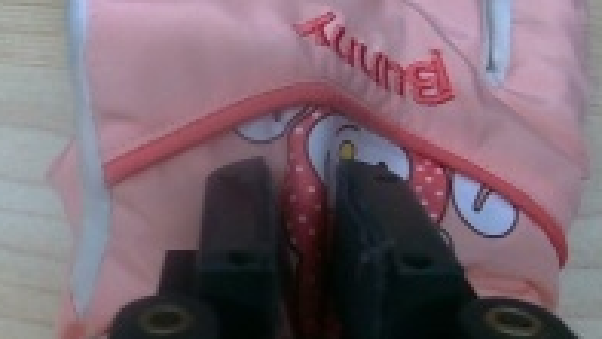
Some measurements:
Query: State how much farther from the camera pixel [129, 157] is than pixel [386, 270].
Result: 26 millimeters
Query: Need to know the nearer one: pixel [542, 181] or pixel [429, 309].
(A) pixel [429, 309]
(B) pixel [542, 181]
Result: A
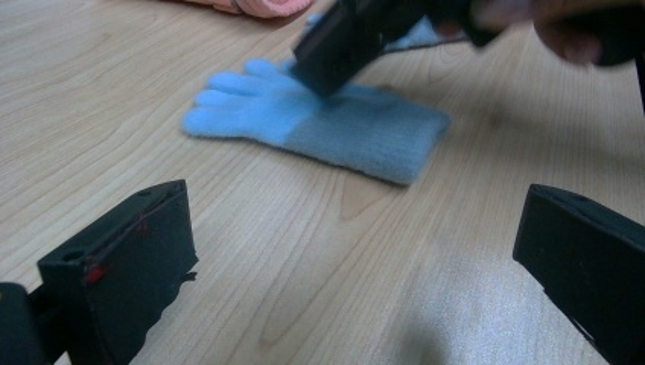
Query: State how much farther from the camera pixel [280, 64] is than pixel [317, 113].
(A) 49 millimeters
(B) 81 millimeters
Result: A
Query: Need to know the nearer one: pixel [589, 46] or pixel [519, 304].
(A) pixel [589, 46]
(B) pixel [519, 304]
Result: B
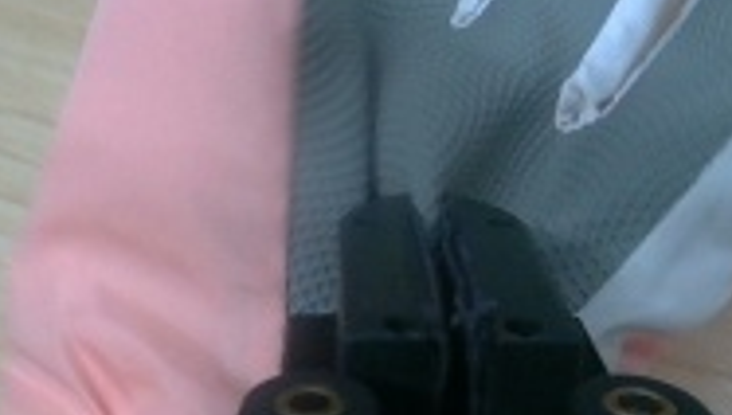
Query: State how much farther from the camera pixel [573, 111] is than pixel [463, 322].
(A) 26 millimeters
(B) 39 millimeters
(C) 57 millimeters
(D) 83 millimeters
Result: B
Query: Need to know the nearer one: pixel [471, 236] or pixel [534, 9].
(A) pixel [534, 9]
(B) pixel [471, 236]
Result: B
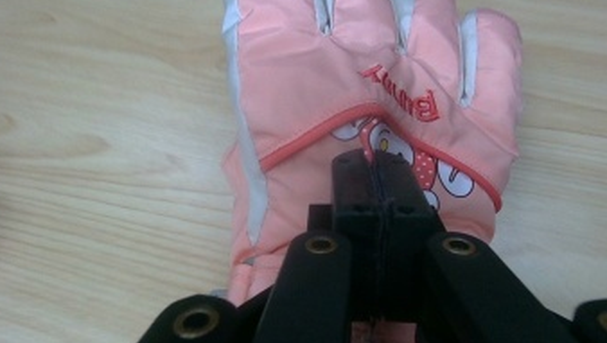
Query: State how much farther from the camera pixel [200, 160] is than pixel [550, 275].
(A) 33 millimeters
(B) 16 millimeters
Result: A
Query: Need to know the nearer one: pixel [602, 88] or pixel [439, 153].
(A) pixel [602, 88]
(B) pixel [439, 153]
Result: B
